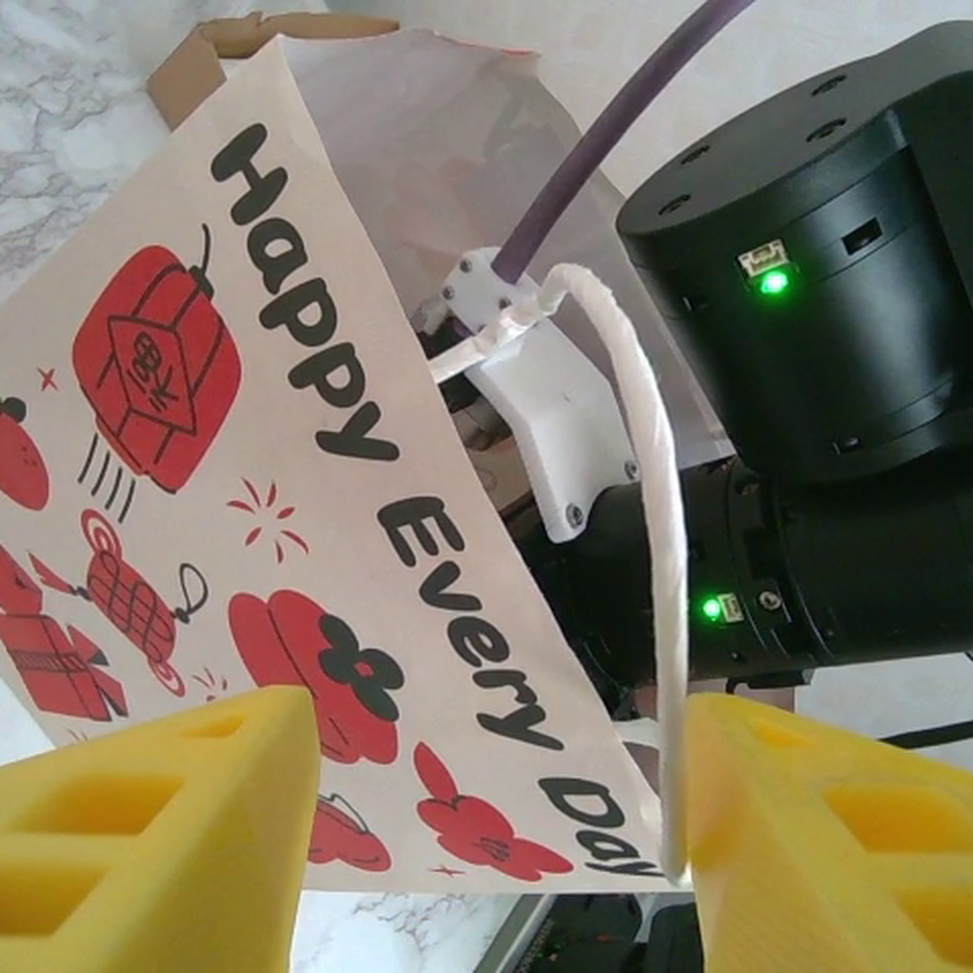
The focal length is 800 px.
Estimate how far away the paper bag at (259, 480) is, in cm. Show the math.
Physical size: about 19.9 cm
Edges: (43, 265), (661, 879)
Size in pixels = sqrt((661 - 43)^2 + (879 - 265)^2) = 871 px
Depth = focal length * physical size / size in pixels = 800 * 19.9 / 871 = 18.3 cm
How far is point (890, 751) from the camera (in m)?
0.075
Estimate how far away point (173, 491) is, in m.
0.192
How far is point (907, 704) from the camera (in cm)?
64.1
